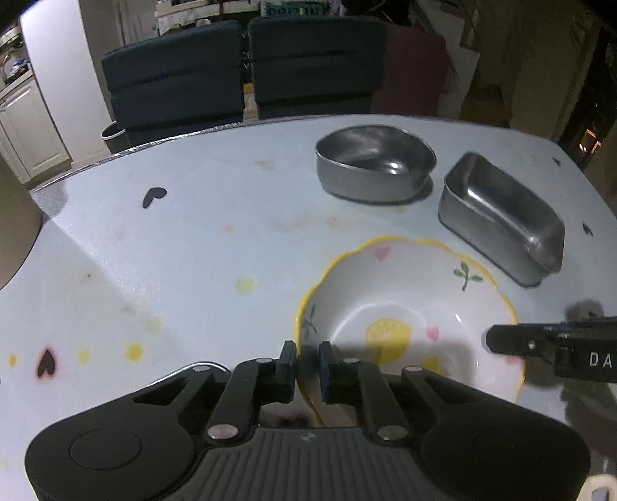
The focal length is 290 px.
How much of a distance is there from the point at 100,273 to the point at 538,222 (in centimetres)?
41.4

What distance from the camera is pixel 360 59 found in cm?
58.0

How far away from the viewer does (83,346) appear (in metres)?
0.167

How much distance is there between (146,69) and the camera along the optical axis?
46.0 cm

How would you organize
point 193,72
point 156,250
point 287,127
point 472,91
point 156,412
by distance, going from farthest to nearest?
1. point 472,91
2. point 193,72
3. point 287,127
4. point 156,250
5. point 156,412

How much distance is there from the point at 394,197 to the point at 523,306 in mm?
149

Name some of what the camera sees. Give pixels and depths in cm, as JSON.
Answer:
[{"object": "table", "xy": [192, 247], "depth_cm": 21.5}, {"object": "ceramic bowl", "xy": [408, 320], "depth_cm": 17.8}]

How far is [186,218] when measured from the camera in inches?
9.02

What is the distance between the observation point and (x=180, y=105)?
1.874ft

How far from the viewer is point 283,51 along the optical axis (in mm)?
516

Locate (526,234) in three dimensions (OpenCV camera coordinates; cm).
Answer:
(22.6, -5.1, 23.5)

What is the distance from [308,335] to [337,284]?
35mm

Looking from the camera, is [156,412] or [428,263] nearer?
[156,412]

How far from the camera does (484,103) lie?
1.644 m

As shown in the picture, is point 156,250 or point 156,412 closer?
point 156,412

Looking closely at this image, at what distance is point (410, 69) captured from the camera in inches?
48.37

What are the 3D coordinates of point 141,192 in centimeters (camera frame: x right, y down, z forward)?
(-16.9, -9.2, 24.7)

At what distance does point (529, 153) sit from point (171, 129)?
0.812 meters
